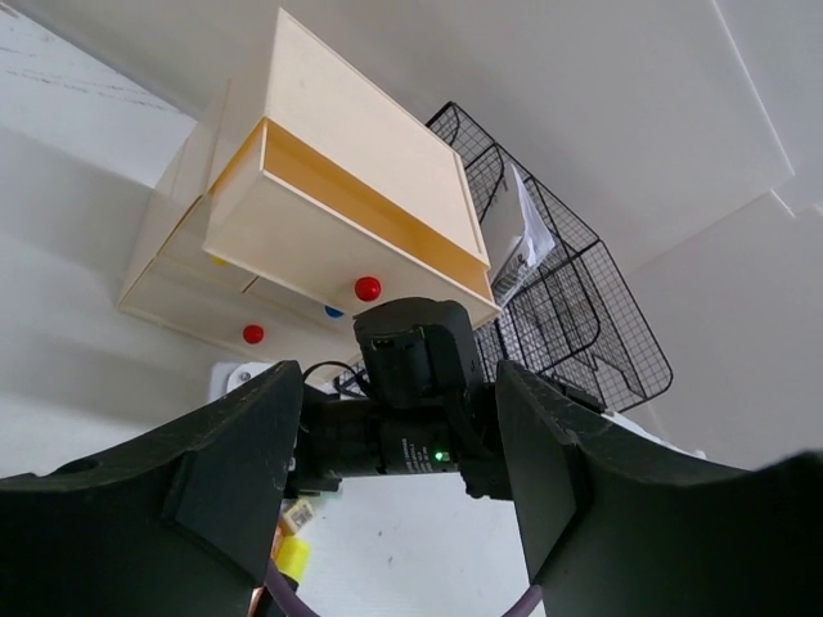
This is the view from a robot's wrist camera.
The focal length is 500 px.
When the drawer at x=172, y=298 is moved to the red knob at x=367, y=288, does it go right or left in the photo? Answer: Right
If we drive the gripper forward 400 millimetres, do the fingertips go past the point where they'd be even with the red knob? (Y/N) Answer: Y
